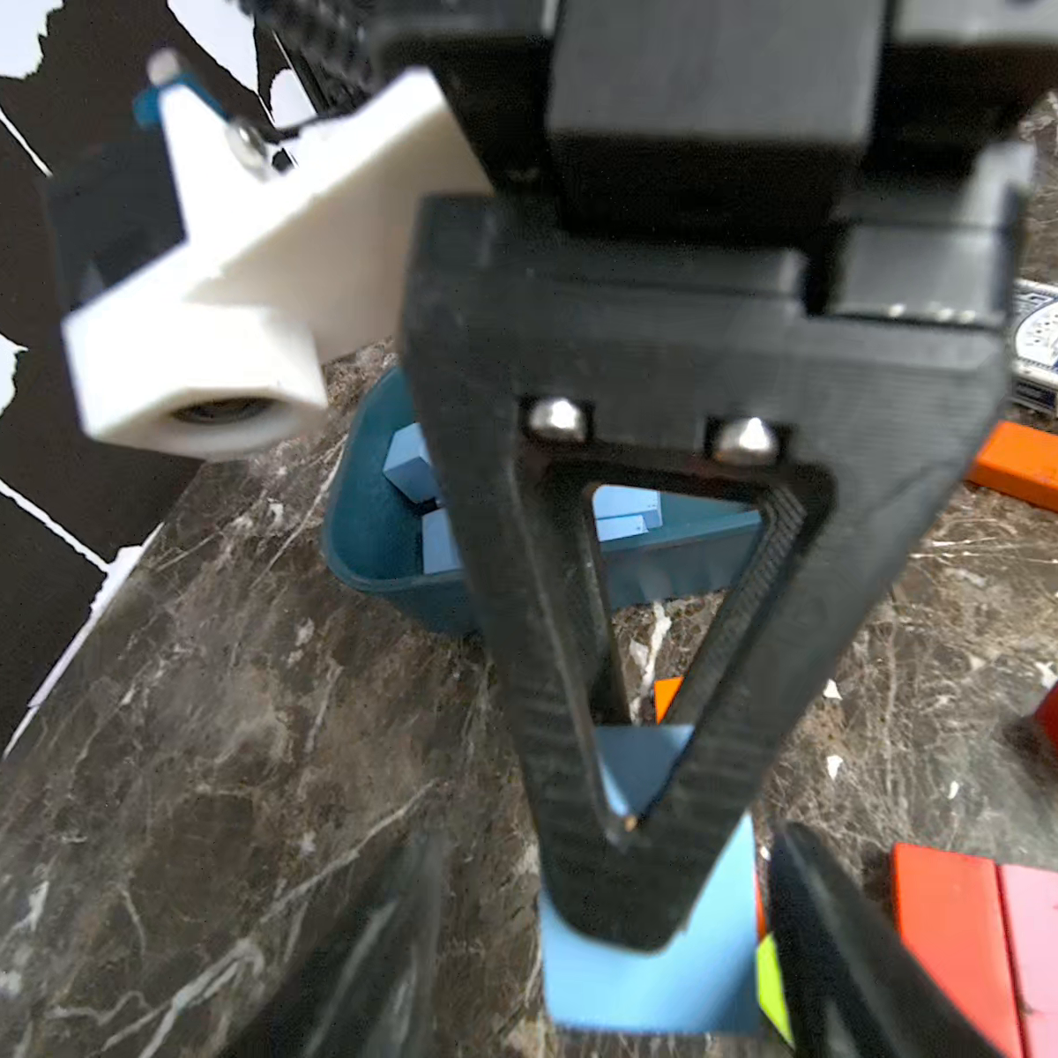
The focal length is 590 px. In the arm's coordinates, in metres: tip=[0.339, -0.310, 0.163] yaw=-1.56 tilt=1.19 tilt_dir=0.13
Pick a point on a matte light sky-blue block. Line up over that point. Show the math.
Matte light sky-blue block: pixel (689, 986)
Where the gripper would land: (596, 848)
Gap right in the picture ~ 0.014 m
Gap up in the picture ~ -0.017 m
Picture right, in the arm's axes = (cos(yaw), sin(yaw)) = (cos(-1.56), sin(-1.56)) = (0.011, -1.000)
Picture up, in the arm's axes = (-sin(yaw), cos(yaw)) = (1.000, 0.011)
Move = gap right * picture right + gap up * picture up = 0.014 * (0.011, -1.000) + (-0.017) * (1.000, 0.011) = (-0.017, -0.014) m
New position = tip + move = (0.339, -0.310) + (-0.017, -0.014) = (0.322, -0.324) m
Distance to move = sqrt((-0.017)**2 + (-0.014)**2) = 0.022 m
Lined up before the move (within 0.02 m)? 0.022 >= 0.02, so no
